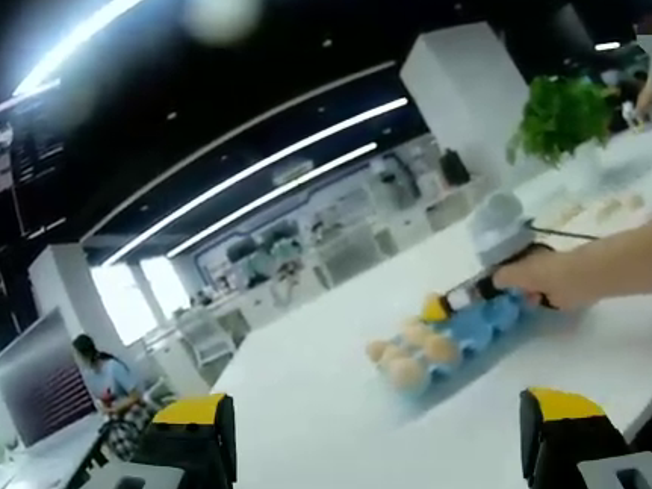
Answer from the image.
> How far away from the viewer does the point at (645, 186) sit?
A. 79 cm
B. 14 cm
C. 25 cm
D. 44 cm
D
> Tell me the distance from the camera to the point at (126, 93).
A. 639 cm
B. 235 cm
C. 388 cm
B
> distance camera the point at (506, 273)
A. 32 cm
B. 51 cm
A
